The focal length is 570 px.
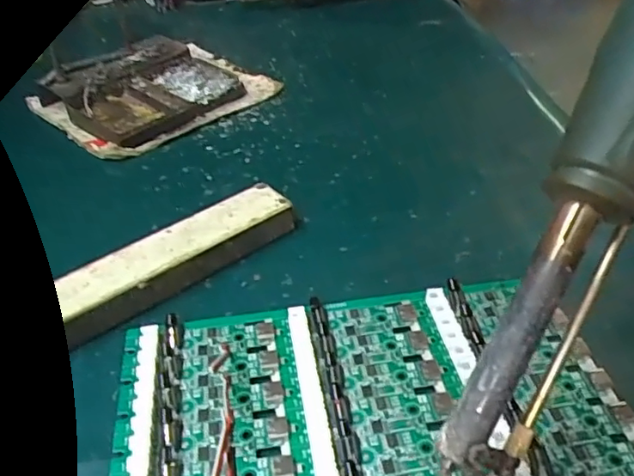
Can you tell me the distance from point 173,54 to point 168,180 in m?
0.139

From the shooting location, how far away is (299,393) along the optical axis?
0.226 m

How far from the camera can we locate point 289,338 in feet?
0.815

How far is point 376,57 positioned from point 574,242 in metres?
0.380

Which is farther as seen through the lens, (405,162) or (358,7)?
(358,7)

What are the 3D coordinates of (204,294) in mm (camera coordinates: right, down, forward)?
(-54, 27, 274)

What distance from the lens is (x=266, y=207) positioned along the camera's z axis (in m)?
0.297

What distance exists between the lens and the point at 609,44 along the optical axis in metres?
0.175

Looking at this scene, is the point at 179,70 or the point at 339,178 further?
the point at 179,70

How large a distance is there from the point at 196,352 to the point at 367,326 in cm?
7.4

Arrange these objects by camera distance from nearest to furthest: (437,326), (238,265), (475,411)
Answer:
(475,411), (437,326), (238,265)

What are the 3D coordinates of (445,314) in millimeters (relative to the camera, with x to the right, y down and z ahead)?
(56, 33, 252)

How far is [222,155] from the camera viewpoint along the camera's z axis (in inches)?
14.53

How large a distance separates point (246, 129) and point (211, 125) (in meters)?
0.025

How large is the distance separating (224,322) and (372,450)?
3.44 inches

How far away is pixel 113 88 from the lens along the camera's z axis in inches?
16.13

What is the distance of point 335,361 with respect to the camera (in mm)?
238

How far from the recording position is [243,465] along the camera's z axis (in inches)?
7.95

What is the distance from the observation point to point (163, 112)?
395 millimetres

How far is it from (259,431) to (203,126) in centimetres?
24.3

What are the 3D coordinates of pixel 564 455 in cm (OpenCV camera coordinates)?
(8.8, 7.7, 20.3)

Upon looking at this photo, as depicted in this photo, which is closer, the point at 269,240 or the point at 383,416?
the point at 383,416

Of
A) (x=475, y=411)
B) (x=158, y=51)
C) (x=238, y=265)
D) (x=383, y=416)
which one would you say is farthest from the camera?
(x=158, y=51)
